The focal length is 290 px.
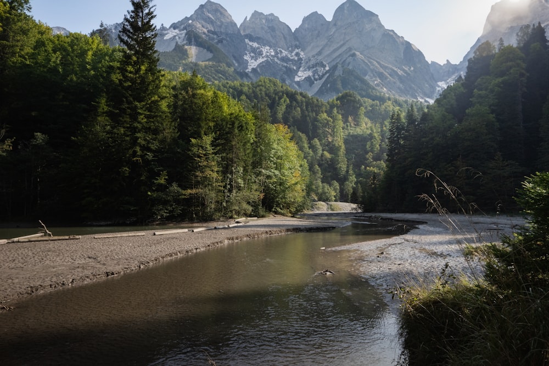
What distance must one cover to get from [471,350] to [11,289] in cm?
1172

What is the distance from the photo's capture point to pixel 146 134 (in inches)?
1340

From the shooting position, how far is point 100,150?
32.4 m

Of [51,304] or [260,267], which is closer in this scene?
[51,304]

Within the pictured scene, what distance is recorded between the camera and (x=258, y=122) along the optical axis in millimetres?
48500

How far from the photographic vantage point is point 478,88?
70812 millimetres

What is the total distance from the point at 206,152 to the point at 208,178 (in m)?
2.95

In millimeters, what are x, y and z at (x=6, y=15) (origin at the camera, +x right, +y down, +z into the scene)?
(-36434, -22823, 39969)

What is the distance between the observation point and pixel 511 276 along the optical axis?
368 cm

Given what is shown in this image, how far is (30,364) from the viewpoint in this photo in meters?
5.17

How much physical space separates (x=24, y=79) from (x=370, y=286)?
48.7 metres

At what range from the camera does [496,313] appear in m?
3.22

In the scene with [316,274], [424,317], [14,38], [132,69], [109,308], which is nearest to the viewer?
[424,317]

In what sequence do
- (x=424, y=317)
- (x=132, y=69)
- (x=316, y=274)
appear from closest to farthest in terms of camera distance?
(x=424, y=317), (x=316, y=274), (x=132, y=69)

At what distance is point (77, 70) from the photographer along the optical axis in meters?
41.7

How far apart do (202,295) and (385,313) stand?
17.7 ft

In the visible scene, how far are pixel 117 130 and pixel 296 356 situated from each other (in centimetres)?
3281

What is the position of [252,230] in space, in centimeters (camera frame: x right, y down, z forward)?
(-194, 427, 2628)

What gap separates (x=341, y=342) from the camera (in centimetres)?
608

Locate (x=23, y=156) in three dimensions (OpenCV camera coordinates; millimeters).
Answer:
(-26753, -2813, 31406)

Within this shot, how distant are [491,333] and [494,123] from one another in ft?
211

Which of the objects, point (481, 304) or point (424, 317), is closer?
point (481, 304)

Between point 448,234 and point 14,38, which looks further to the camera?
point 14,38
